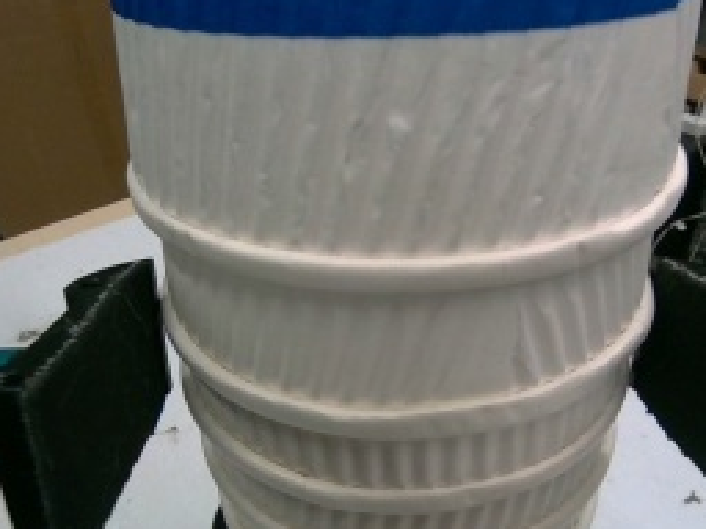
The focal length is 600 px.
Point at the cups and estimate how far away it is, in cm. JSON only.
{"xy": [395, 354], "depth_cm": 6.0}
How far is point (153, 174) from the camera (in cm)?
6.5
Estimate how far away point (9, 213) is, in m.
1.80
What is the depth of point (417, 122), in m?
0.05
